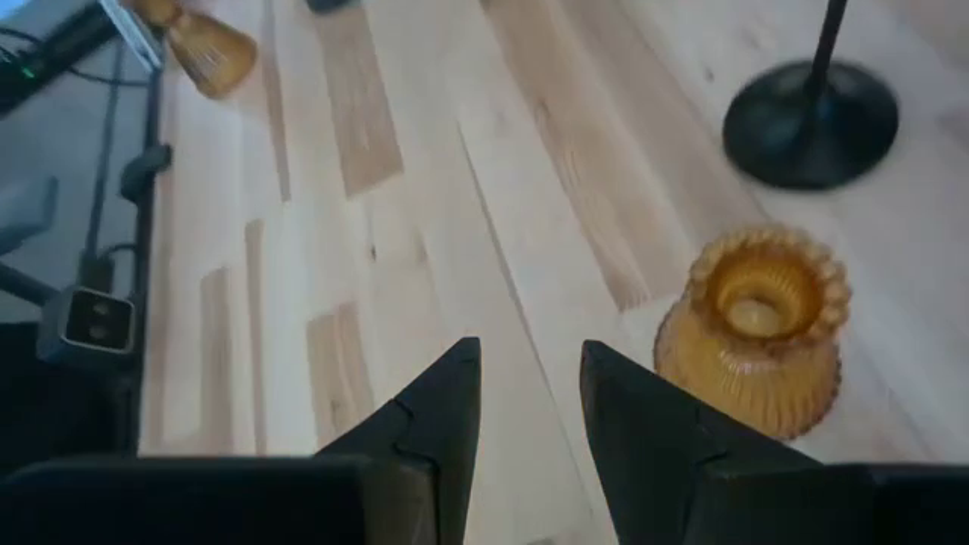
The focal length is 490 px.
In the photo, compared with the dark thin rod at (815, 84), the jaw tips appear lower.
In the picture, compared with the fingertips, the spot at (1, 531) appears lower.
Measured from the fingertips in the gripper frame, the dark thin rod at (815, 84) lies 13cm right, 6cm up and 12cm forward.
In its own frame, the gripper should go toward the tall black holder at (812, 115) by 13cm right and 5cm up.
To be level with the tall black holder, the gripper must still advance 12cm.
